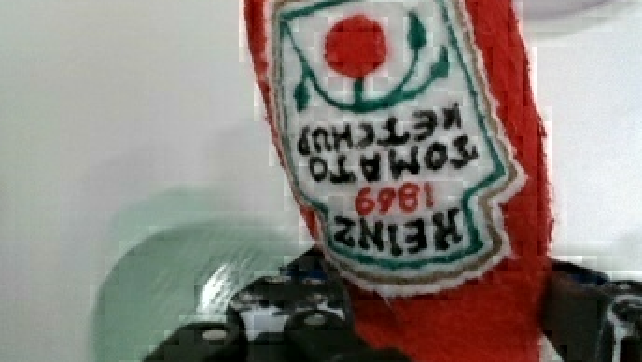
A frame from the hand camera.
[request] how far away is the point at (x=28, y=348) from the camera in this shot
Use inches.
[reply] 16 in.
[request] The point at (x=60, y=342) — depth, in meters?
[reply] 0.40 m.
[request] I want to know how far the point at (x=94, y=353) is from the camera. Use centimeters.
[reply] 40 cm.
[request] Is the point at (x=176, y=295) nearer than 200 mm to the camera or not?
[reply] No.
